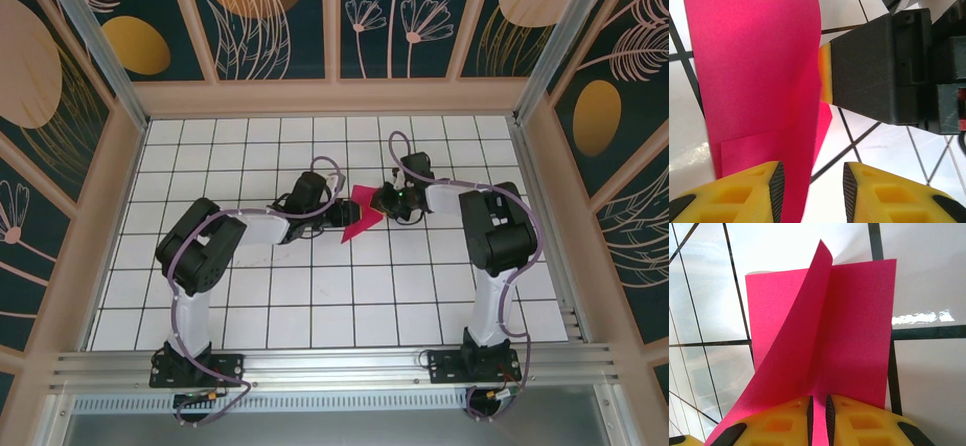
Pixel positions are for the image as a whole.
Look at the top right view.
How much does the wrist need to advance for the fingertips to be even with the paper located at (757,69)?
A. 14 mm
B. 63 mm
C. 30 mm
B.
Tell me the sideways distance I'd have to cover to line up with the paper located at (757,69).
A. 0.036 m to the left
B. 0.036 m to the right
A.
